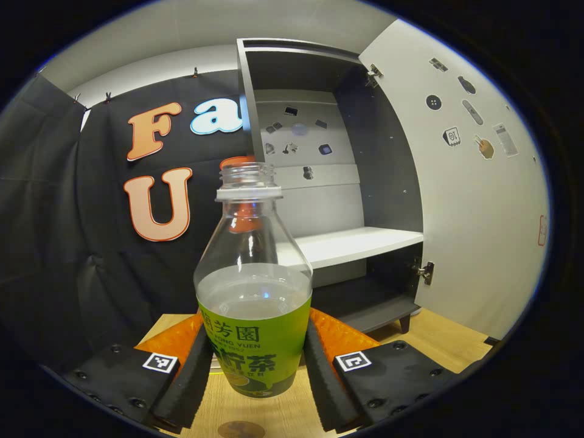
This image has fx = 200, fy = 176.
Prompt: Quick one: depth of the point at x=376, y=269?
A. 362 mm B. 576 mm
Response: B

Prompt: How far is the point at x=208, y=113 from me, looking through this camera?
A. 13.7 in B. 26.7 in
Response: B

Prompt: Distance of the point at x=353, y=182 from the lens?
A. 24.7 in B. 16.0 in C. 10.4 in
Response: A

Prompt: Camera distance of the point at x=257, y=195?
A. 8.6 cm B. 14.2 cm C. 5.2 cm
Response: A

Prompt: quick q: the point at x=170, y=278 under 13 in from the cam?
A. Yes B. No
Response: B

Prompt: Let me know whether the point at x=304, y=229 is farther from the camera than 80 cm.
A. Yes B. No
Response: B

